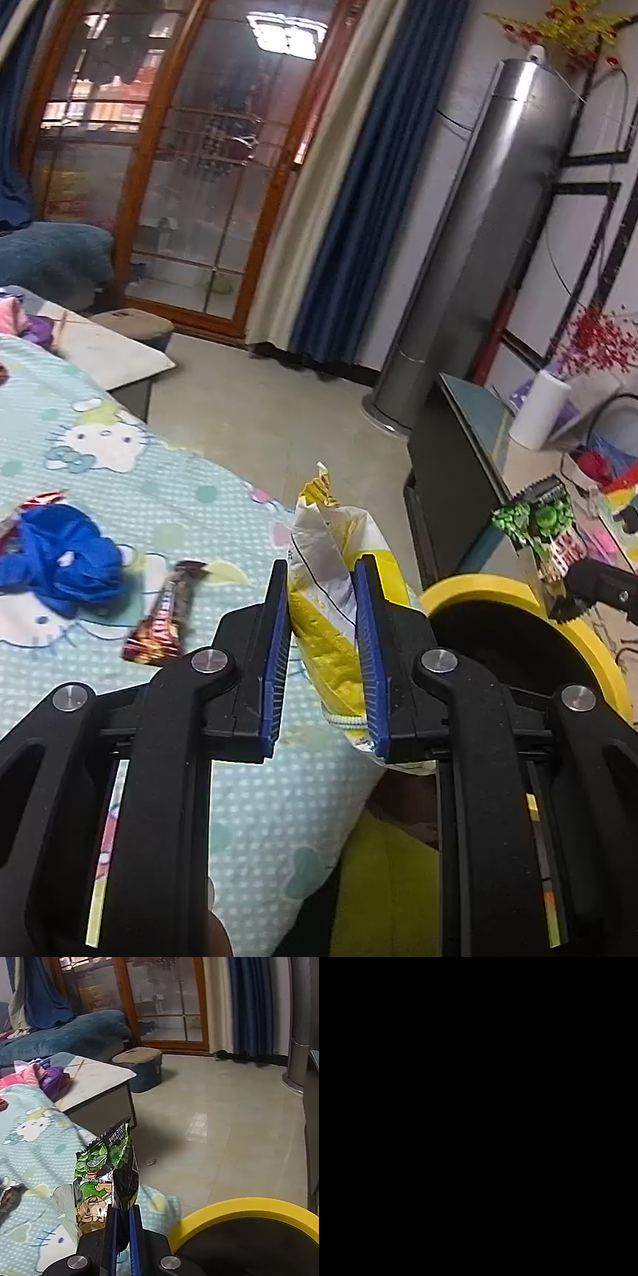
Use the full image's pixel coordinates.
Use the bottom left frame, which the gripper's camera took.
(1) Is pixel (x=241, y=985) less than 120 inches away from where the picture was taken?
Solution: yes
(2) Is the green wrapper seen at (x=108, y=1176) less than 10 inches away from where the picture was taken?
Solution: yes
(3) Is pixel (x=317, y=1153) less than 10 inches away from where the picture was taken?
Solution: no
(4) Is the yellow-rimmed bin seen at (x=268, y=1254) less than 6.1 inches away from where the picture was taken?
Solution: no
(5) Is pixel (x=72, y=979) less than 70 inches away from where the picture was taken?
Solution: no
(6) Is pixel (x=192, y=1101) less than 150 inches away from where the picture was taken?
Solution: yes
